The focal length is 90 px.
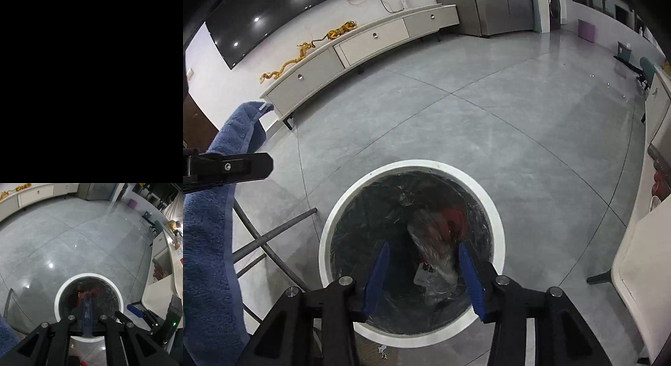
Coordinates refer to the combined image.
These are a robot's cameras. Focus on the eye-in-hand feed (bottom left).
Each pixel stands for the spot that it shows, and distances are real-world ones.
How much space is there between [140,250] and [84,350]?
1218mm

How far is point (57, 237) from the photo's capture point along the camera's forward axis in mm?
681

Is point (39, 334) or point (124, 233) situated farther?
point (124, 233)

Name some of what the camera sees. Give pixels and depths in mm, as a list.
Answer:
- grey floor [60, 246]: 649 mm

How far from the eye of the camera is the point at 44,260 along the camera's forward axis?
1.839ft

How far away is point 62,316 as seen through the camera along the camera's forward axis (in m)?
0.25

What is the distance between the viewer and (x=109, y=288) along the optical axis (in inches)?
13.25

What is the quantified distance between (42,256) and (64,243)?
224 millimetres

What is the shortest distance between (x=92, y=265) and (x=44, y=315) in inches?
19.39

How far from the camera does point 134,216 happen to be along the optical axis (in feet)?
5.70

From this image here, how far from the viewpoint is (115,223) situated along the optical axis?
3.607ft

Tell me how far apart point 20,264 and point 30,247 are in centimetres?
17.9

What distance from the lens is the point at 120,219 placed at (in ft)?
4.01

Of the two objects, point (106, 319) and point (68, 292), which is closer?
point (106, 319)

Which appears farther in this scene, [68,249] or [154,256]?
[154,256]

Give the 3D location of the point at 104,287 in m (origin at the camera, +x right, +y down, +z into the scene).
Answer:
(0.054, 0.054, 0.350)

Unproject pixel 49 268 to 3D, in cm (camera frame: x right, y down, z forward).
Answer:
(-29.3, -4.5, 55.0)

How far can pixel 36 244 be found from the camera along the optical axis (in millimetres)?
595
